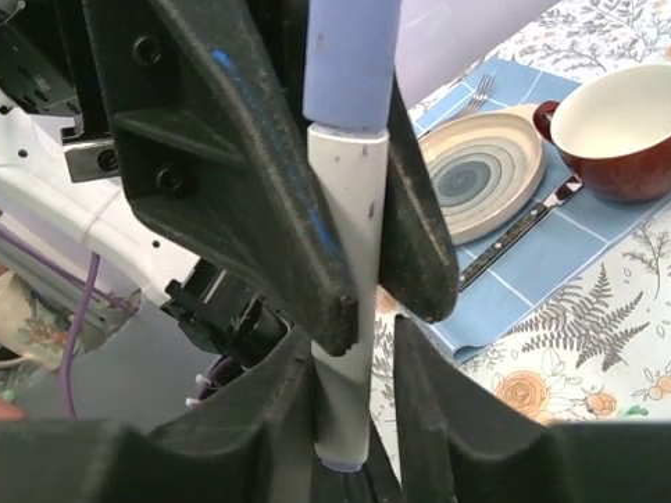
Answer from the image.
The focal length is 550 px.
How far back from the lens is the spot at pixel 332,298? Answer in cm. 8.4 centimetres
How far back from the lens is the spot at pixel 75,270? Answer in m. 0.786 metres
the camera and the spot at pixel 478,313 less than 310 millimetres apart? nope
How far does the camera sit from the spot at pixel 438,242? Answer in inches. 3.6 inches
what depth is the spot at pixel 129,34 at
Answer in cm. 12.0 centimetres
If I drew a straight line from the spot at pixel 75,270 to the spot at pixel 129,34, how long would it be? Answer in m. 0.744 metres
